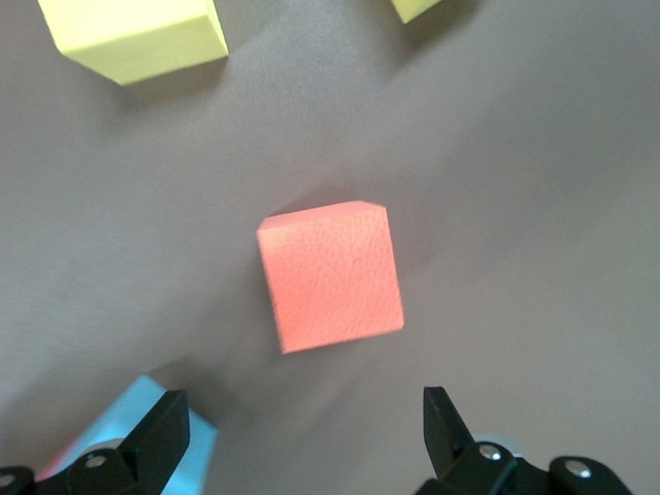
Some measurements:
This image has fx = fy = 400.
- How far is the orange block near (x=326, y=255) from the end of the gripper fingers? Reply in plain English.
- Distance from the fingertips to the orange block near (x=326, y=255): 6.2 centimeters.
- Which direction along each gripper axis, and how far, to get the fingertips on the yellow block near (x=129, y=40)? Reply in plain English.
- In the end effector's frame, the offset from the fingertips to the yellow block near (x=129, y=40) is 7.6 centimeters left, 14.8 centimeters up and 2.4 centimeters forward.
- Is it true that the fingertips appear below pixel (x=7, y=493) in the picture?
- No.
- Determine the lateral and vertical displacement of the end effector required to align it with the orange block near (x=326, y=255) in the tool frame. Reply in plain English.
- The in-plane displacement from the gripper axis to the orange block near (x=326, y=255) amounts to 0.8 centimeters right and 5.4 centimeters up.
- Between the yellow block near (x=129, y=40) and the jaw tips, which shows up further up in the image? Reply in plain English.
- In the image, the yellow block near (x=129, y=40) appears further up.
